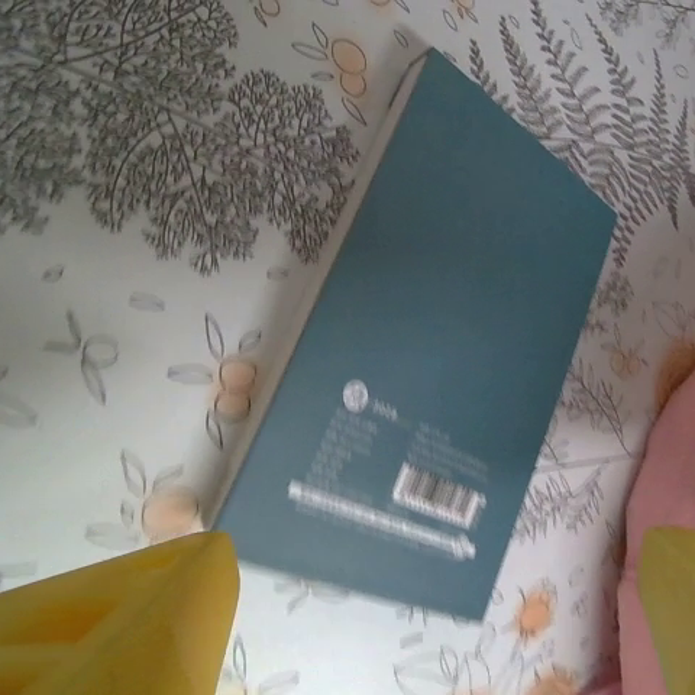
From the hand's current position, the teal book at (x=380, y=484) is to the left.
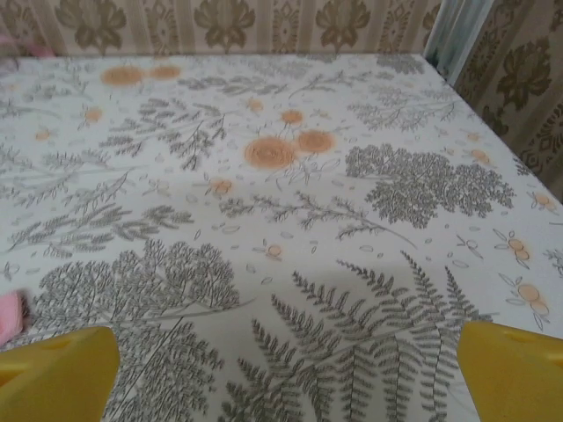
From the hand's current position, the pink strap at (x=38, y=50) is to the left.
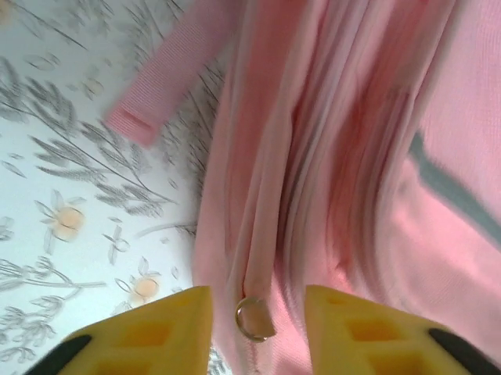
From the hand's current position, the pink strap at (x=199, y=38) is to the left.
